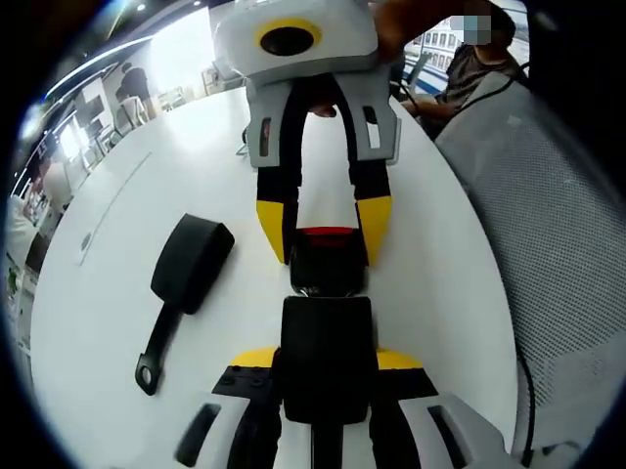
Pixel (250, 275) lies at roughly 152 millimetres from the camera.
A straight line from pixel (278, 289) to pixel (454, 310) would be 136 millimetres long.
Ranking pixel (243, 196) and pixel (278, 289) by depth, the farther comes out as pixel (243, 196).
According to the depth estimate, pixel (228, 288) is 146 millimetres from the camera.
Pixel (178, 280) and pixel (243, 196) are 111 millimetres apart.
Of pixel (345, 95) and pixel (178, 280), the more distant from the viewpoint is pixel (178, 280).
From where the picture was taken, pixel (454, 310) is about 133 millimetres away.
